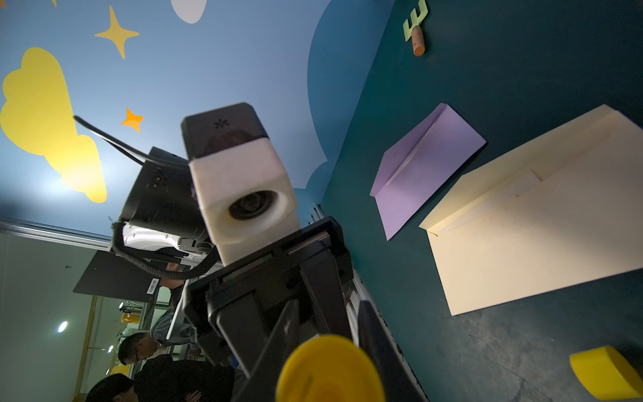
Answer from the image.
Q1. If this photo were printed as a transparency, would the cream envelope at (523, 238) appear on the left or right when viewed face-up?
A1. right

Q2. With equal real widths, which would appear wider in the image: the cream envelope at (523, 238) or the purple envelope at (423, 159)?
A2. the cream envelope

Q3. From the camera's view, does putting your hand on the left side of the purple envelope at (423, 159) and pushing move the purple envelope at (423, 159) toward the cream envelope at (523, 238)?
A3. yes

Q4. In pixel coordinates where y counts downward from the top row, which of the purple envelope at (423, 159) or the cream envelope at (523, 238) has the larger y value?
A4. the cream envelope

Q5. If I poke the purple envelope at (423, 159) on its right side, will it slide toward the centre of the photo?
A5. yes

